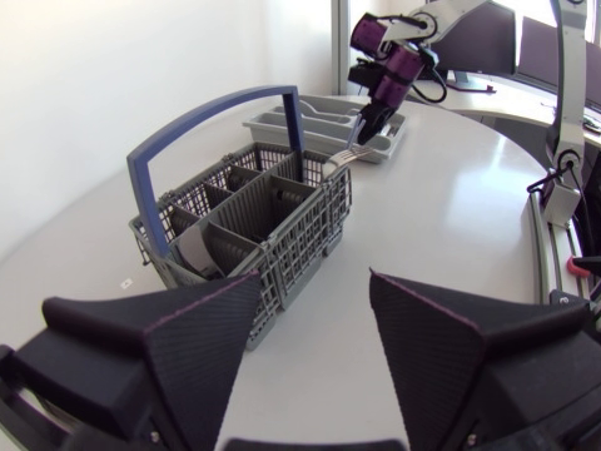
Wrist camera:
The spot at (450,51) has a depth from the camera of 1027 mm.
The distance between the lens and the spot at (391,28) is 340 mm.
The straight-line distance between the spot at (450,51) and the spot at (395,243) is 1204 mm.
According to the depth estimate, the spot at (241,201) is 297 mm from the camera.
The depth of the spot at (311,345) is 280 mm.
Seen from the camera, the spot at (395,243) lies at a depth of 386 mm.
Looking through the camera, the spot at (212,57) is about 743 mm away.
